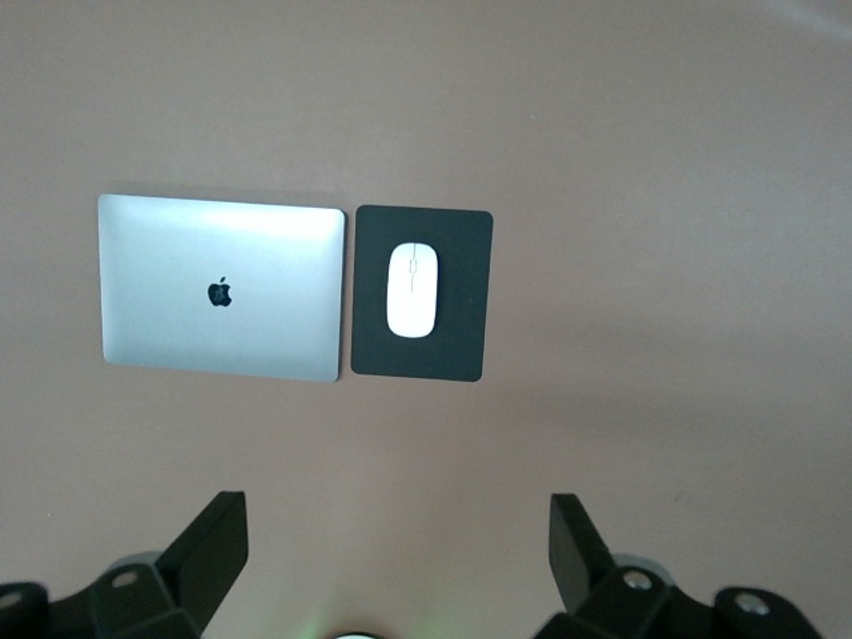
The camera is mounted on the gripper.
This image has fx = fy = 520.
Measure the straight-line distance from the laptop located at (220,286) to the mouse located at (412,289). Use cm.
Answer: 23.6 cm
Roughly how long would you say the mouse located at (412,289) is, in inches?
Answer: 4.5 in
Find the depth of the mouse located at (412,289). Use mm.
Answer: 622 mm
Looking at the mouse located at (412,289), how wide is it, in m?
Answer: 0.059 m
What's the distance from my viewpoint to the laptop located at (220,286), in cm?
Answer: 63.1 cm
